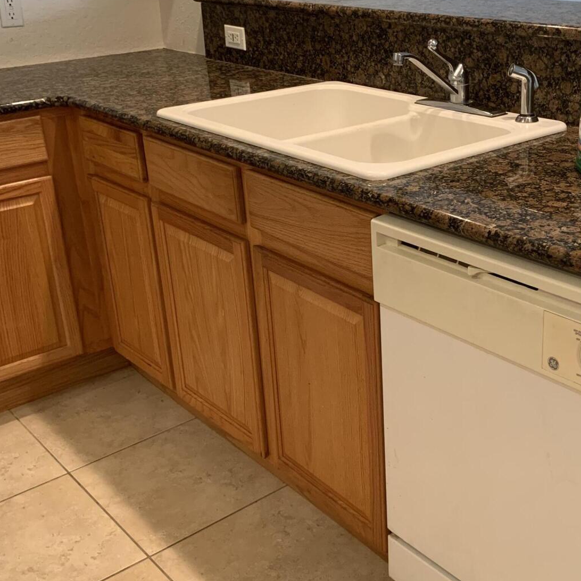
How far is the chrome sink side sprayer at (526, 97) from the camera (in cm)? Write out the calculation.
Opposite edges: (517, 64), (528, 123)
Physical size ≈ 12.7 cm
Size in pixels = √((528 − 517)² + (123 − 64)²) = 60 px
Focal length ≈ 850 px
Distance from the camera = focal length × physical size ÷ size in pixels = 850 × 12.7 ÷ 60 = 179.9 cm
